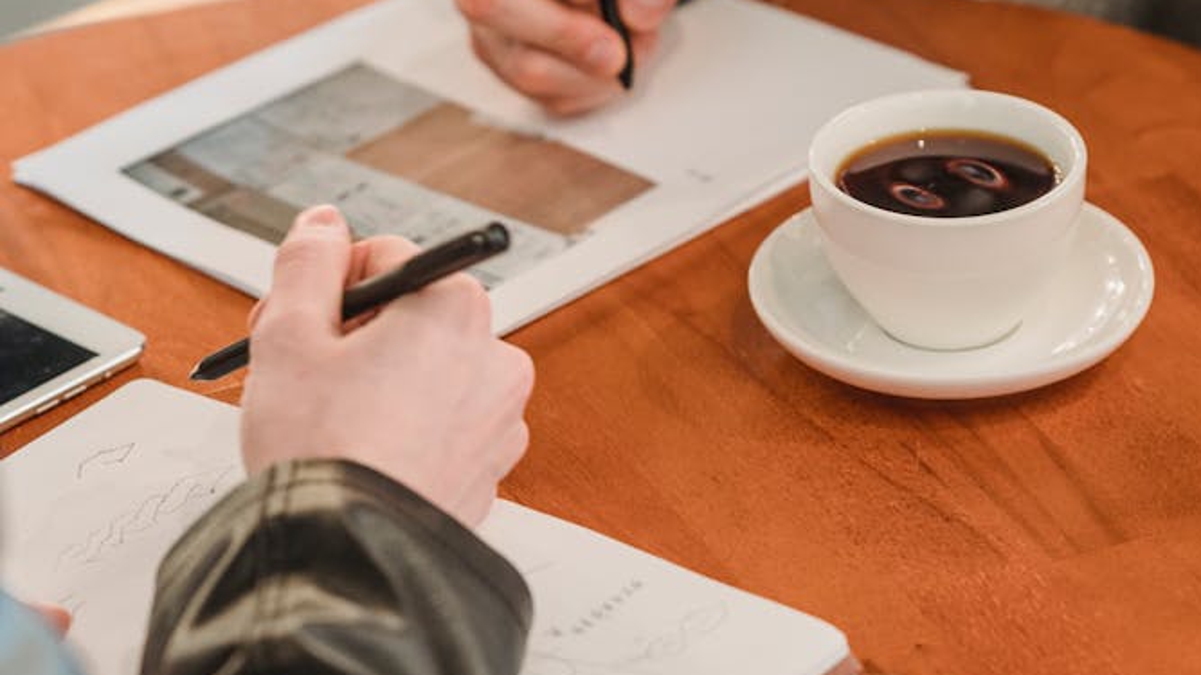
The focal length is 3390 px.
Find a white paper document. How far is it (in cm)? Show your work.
Pixel: (469, 143)
Edges: (15, 175), (955, 78)
Size in the image = √((955 - 15)² + (175 - 78)²) = 945 px
Physical size ≈ 35.4 cm
Depth = focal length × physical size / size in the image = 3390 × 35.4 / 945 = 127.0 cm
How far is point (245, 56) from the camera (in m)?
1.352
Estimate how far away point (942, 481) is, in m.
1.067
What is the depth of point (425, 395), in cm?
97.9
